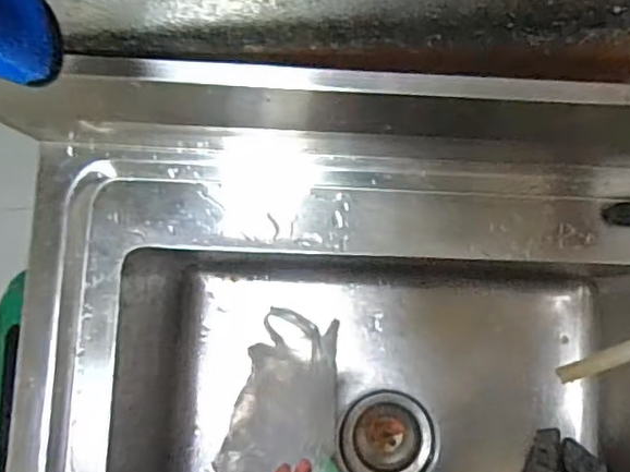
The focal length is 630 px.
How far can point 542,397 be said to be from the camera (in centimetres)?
76.8

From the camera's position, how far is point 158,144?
0.55 meters

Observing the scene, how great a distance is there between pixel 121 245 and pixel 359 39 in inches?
10.51

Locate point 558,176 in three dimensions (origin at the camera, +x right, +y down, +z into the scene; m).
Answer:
(0.219, -0.054, 0.546)

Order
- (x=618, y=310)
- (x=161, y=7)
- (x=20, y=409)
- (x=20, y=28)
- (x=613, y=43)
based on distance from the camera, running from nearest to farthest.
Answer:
(x=20, y=28) < (x=161, y=7) < (x=613, y=43) < (x=20, y=409) < (x=618, y=310)

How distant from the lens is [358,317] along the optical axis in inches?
30.64

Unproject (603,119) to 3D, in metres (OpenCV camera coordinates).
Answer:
(0.268, -0.108, 0.560)

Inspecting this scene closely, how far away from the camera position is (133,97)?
57.5 cm

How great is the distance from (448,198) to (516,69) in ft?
0.40

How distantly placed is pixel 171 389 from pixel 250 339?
0.11m

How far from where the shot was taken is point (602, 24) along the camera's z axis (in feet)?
1.37

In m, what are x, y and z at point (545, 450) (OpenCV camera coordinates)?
(0.278, 0.259, 0.739)

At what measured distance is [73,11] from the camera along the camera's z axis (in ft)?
1.30

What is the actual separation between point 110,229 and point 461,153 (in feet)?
1.02

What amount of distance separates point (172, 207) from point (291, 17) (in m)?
0.21

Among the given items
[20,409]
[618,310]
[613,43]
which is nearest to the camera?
[613,43]

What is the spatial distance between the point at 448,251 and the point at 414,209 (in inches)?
1.85

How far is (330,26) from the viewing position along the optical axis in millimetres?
425

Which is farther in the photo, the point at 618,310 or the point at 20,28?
the point at 618,310

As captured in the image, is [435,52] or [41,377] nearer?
[435,52]

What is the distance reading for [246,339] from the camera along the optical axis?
0.78m

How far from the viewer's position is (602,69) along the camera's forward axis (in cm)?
50.1

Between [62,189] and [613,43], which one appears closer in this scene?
[613,43]
